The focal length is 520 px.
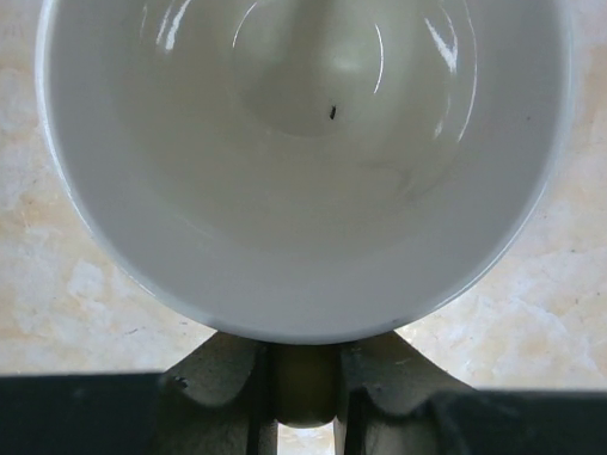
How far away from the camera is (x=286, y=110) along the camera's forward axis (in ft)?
0.568

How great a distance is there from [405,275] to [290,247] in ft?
0.074

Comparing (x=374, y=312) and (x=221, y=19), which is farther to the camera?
(x=221, y=19)

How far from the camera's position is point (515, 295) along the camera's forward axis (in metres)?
0.214

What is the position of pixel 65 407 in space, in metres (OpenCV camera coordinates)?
(-0.015, 0.012, 0.033)

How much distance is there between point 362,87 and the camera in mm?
172

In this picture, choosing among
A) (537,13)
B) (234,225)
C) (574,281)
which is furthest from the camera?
(574,281)

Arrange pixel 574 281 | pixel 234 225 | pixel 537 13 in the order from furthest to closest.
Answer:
pixel 574 281 > pixel 234 225 > pixel 537 13

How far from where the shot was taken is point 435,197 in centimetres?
9.8

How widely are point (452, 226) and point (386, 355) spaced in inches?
0.99

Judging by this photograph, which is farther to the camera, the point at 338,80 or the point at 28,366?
the point at 28,366

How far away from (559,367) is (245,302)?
0.629 ft

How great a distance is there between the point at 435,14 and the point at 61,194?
0.493ft

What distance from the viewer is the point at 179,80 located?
0.124 meters

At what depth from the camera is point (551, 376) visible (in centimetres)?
22.9

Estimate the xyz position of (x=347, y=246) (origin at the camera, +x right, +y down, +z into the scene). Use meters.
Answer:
(0.008, 0.004, 0.098)

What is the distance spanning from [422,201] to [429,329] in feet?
0.433

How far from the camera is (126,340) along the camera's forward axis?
218 millimetres

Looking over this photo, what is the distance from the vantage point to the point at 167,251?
0.089 meters

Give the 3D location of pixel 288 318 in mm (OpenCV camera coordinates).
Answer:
(-3, 16, 89)

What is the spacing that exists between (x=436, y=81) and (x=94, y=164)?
0.246ft

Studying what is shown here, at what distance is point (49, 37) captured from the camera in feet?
0.248
